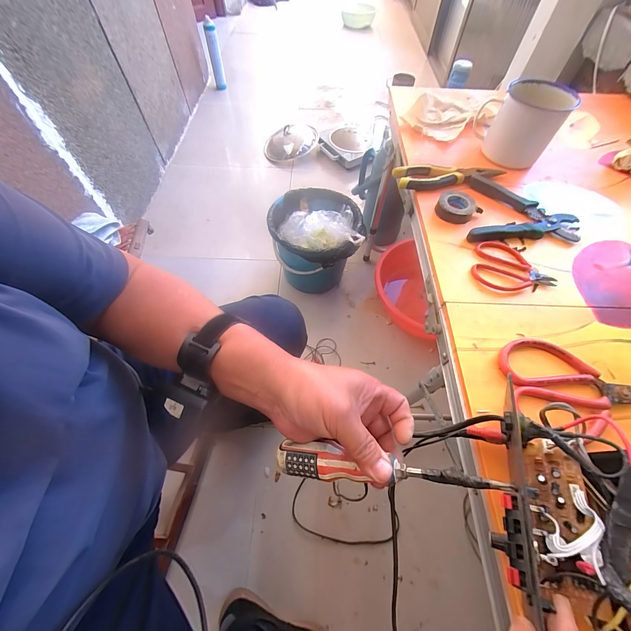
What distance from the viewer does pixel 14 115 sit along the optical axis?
0.680m

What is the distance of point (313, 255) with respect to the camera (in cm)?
82.0

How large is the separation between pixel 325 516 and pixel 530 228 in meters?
0.732

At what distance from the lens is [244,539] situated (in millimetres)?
657

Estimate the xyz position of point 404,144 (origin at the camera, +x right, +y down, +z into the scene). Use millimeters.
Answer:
(173, -333, 555)

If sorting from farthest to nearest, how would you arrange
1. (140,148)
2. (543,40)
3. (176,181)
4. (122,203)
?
(176,181) → (140,148) → (122,203) → (543,40)

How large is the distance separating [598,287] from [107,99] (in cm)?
145.4

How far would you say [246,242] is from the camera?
116.0 cm

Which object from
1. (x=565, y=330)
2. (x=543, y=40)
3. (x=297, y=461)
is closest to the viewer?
(x=297, y=461)

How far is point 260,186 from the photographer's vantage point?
1510mm

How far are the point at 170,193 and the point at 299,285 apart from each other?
31.49 inches

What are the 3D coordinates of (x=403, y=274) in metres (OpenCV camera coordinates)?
(0.335, -0.156, 1.084)

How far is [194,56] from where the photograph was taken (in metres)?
1.750

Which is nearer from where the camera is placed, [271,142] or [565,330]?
[565,330]

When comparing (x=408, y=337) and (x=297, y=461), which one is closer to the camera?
(x=297, y=461)

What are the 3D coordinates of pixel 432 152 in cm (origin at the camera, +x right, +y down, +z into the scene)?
(21.9, -30.3, 53.1)

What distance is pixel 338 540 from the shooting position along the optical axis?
0.667 m

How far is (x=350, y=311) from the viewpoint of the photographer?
99.1cm

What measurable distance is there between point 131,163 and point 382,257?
1049mm

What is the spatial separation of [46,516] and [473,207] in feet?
1.874

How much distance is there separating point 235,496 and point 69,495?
0.566m

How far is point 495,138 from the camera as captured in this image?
1.644 ft

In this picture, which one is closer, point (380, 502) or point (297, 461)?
point (297, 461)
